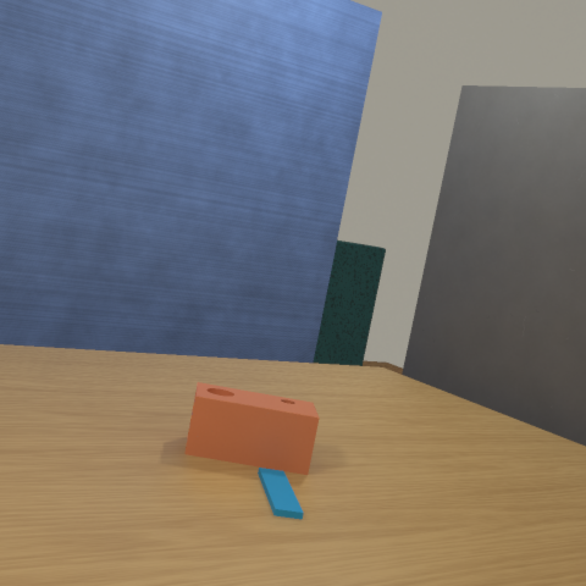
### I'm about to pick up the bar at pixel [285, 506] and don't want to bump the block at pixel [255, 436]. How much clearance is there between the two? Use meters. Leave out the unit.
0.015

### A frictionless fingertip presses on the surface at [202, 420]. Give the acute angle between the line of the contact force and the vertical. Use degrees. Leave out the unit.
90

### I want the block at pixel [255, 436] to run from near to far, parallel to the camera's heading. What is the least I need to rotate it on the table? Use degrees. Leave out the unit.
85

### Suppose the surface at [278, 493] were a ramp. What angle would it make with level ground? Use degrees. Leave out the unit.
0

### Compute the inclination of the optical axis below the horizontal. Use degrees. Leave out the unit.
6

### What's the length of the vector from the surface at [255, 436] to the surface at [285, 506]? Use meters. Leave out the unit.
0.097

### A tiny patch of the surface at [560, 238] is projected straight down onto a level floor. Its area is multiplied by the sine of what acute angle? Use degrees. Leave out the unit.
0

